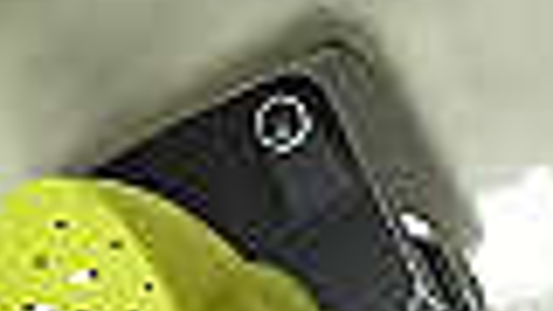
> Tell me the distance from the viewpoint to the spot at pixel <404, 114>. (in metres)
0.887 metres.
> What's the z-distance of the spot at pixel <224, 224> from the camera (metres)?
0.673 metres.
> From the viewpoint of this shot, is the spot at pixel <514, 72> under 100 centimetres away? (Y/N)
Y.
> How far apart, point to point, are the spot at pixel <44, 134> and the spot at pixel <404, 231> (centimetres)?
72.6 centimetres.
